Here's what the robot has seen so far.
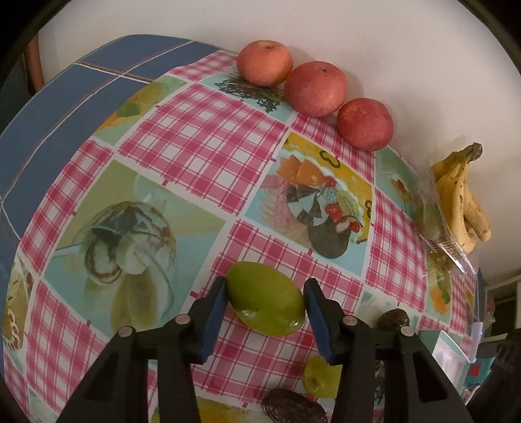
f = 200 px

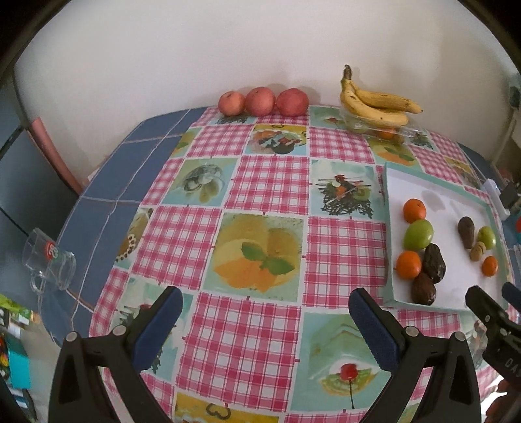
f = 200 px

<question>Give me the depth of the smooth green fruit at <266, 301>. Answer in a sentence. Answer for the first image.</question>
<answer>The camera is separated from the smooth green fruit at <266, 301> by 3.9 inches.</answer>
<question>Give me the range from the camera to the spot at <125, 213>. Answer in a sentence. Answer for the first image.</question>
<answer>From the lens, the spot at <125, 213> is about 4.7 inches away.</answer>
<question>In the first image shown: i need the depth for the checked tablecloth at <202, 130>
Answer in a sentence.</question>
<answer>The checked tablecloth at <202, 130> is at a depth of 6.2 inches.</answer>
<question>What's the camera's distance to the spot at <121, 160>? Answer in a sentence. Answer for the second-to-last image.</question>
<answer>The distance between the camera and the spot at <121, 160> comes out to 5.0 inches.</answer>
